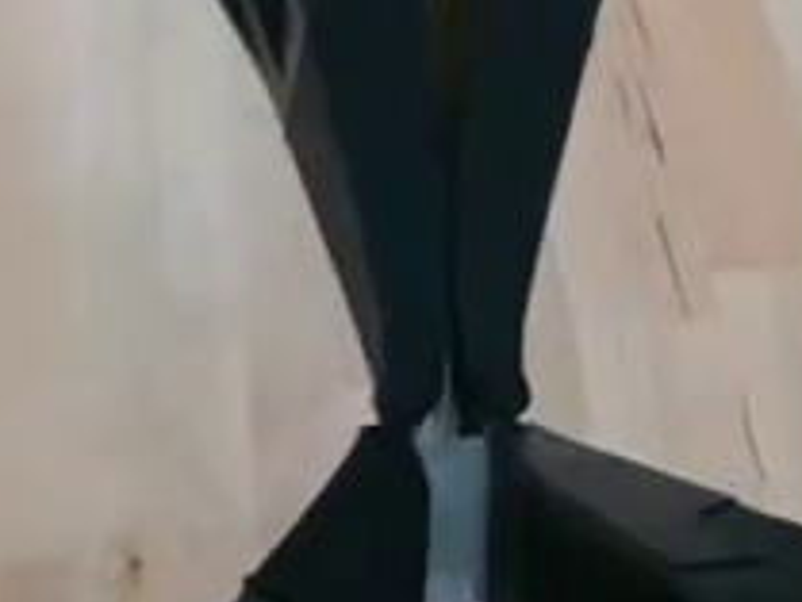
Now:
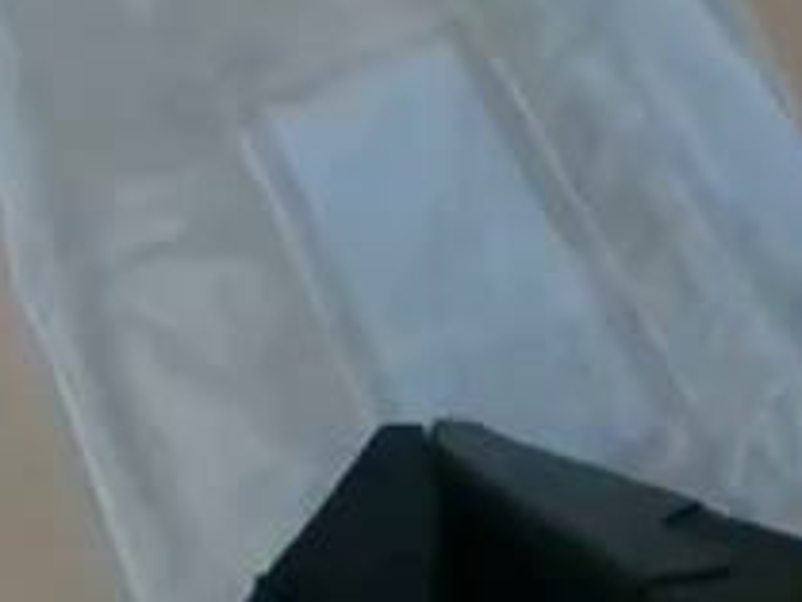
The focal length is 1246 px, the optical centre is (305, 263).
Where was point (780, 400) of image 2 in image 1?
[292, 187]
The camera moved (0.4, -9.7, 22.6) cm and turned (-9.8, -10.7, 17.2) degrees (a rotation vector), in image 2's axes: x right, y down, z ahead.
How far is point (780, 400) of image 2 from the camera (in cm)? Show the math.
Match in image 1: (292, 187)
Lens distortion: small
With the camera's turn undone = (292, 187) rotated by (9.8, 10.7, -17.2) degrees = (471, -59)
Shift in y = -59 − 400 = -459 px
Pixels from centre = -59 − 263 = -322 px
Depth = (focal length × move down − pixels from centre × move ahead) ÷ shift = (1246 × (-9.7) − (-322) × 22.6) ÷ (-459) = (-12086.2 − (-7277.2)) ÷ (-459) = -4809 ÷ (-459) = 10.5 cm
